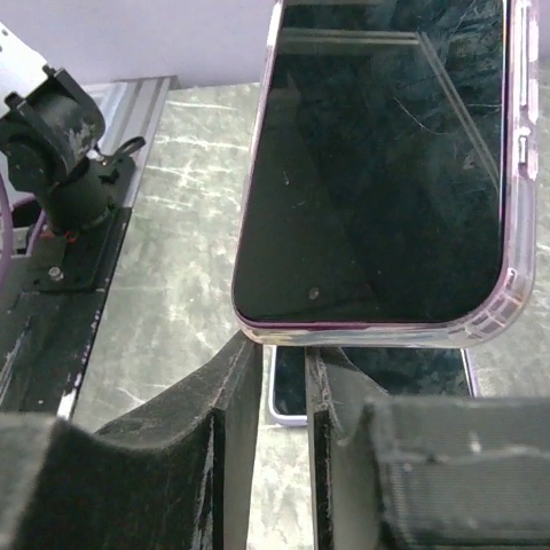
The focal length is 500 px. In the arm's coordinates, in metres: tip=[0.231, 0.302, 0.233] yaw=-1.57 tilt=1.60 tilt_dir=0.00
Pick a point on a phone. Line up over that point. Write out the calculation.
Phone: at (371, 172)
Where the gripper would land: (285, 335)
Gap right in the image ≈ 0.025 m
Gap up in the image ≈ 0.009 m
Image right, in the arm's axes = (cos(yaw), sin(yaw)) = (cos(-1.57), sin(-1.57)) = (0.001, -1.000)
Image up, in the arm's axes = (-sin(yaw), cos(yaw)) = (1.000, 0.001)
Move = gap right * image right + gap up * image up = 0.025 * (0.001, -1.000) + 0.009 * (1.000, 0.001) = (0.009, -0.025) m
Target = tip + move = (0.231, 0.302) + (0.009, -0.025) = (0.240, 0.277) m
Distance to move = sqrt(0.009^2 + (-0.025)^2) = 0.027 m
Already lined up (within 0.02 m)? 0.027 >= 0.02, so no
